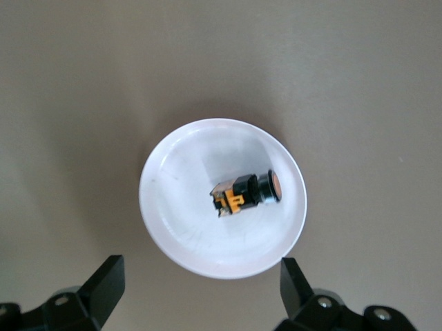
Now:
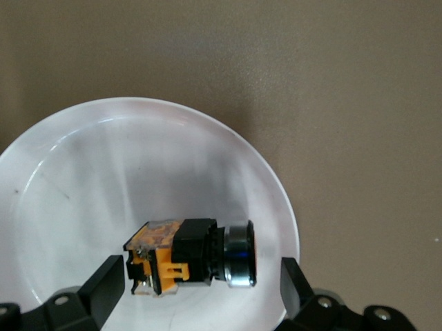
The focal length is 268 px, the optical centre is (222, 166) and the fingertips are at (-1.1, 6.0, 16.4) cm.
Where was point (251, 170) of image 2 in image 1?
[268, 143]
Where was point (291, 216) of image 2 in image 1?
[295, 164]
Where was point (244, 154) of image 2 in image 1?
[262, 136]
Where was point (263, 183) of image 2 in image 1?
[276, 148]
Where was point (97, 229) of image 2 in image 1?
[194, 192]
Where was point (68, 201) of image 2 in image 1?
[177, 180]
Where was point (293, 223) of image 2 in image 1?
[297, 167]
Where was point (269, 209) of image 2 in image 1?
[283, 162]
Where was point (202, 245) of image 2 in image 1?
[246, 185]
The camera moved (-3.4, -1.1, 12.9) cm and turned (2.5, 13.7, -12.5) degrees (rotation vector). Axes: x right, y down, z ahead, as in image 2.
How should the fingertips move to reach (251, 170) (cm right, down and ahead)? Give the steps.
In image 1: (268, 143)
Lens distortion: small
Corrected for the turn = (268, 143) rotated by (-2.5, -13.7, 12.5) degrees = (206, 158)
Disparity in x = 206 - 251 = -45 px
Pixels from centre = 206 - 222 = -16 px
Depth = (focal length * move right - pixels from centre * move ahead) / disparity = (268 * (-3.4) - (-16) * 12.9) / (-45) = (-911.2 - (-206.4)) / (-45) = -704.8 / (-45) = 15.7 cm
Right of the camera = (x - centre x) * depth / focal length = (251 - 222) * 15.7 / 268 = 1.7 cm
Down from the camera = (y - centre y) * depth / focal length = (170 - 166) * 15.7 / 268 = 0.2 cm
Offset = (right, down, depth) - fingertips = (1.7, 0.2, 15.7) - (-1.1, 6.0, 16.4) = (2.8, -5.8, -0.7) cm
Is that point where the fingertips would close? no
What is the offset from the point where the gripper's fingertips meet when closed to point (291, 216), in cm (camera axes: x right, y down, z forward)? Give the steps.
In image 1: (295, 164)
Lens distortion: small
Corrected for the turn = (295, 164) rotated by (-2.5, -13.7, 12.5) degrees = (227, 184)
Disparity in x = 227 - 291 = -64 px
Pixels from centre = 227 - 222 = 5 px
Depth = (focal length * move right - pixels from centre * move ahead) / disparity = (268 * (-3.4) - 5 * 12.9) / (-64) = (-911.2 - 64.5) / (-64) = -975.7 / (-64) = 15.2 cm
Right of the camera = (x - centre x) * depth / focal length = (291 - 222) * 15.2 / 268 = 3.9 cm
Down from the camera = (y - centre y) * depth / focal length = (216 - 166) * 15.2 / 268 = 2.8 cm
Offset = (right, down, depth) - fingertips = (3.9, 2.8, 15.2) - (-1.1, 6.0, 16.4) = (5.0, -3.2, -1.2) cm
Is that point where the fingertips would close? no
